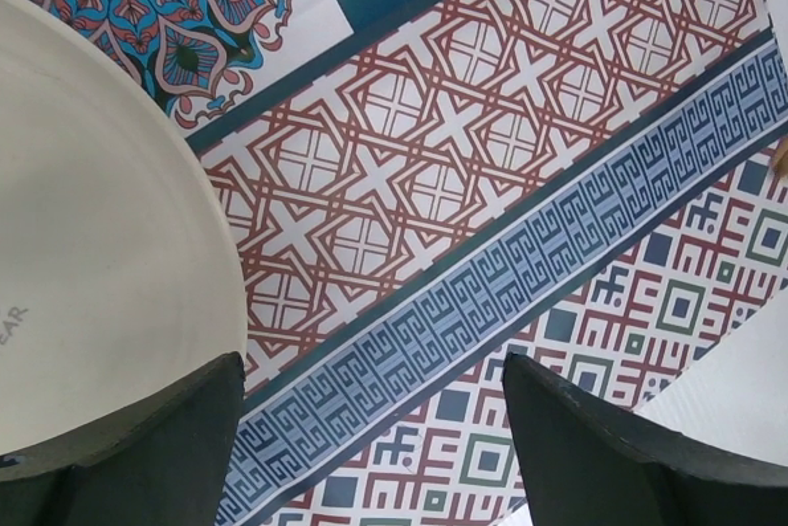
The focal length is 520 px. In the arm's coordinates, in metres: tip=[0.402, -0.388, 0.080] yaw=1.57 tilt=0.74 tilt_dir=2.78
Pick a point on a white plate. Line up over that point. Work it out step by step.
White plate: pixel (97, 276)
Going straight down, the gripper lands at: (327, 319)
Offset right in the image ≈ -0.079 m
Offset up in the image ≈ 0.022 m
Image right, in the arm's axes = (cos(yaw), sin(yaw)) = (cos(1.57), sin(1.57)) = (0.001, 1.000)
Image up, in the arm's axes = (-sin(yaw), cos(yaw)) = (-1.000, 0.001)
Move = offset right × image right + offset up × image up = -0.079 × (0.001, 1.000) + 0.022 × (-1.000, 0.001) = (-0.022, -0.079) m
New position = tip + move = (0.402, -0.388) + (-0.022, -0.079) = (0.380, -0.467) m
Distance to move = √((-0.022)² + (-0.079)²) = 0.082 m
Already lined up (within 0.02 m)? 0.082 ≥ 0.02, so no
